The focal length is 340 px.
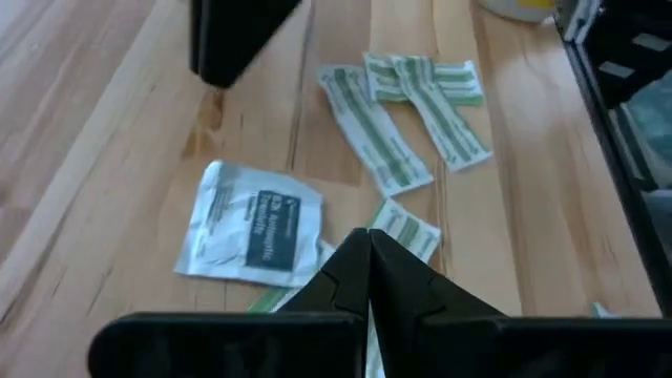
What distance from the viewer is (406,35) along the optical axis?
250mm

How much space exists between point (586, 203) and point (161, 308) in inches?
9.79

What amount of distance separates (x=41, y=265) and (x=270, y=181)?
0.093 m

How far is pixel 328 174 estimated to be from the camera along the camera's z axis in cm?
17.6

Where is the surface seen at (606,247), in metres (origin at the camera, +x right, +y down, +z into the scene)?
(0.164, 0.034, 0.206)

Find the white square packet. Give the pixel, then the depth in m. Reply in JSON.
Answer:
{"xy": [253, 223], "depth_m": 0.152}

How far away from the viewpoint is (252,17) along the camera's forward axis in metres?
0.119

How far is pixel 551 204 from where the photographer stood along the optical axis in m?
0.210

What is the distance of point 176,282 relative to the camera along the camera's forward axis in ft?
0.444

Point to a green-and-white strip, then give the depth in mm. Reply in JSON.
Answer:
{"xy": [404, 225], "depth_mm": 172}

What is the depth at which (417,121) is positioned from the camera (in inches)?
8.27

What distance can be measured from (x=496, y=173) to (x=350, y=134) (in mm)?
95

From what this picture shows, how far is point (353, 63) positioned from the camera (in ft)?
0.722

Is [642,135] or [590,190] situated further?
[642,135]

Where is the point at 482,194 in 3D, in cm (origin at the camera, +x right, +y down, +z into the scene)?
(8.4, 0.2, 19.8)

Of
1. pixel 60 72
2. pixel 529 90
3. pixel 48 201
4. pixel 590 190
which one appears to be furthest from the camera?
pixel 529 90

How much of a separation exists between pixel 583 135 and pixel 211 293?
0.273m

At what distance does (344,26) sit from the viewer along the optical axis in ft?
0.771

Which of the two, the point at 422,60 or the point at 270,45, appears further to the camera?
the point at 422,60
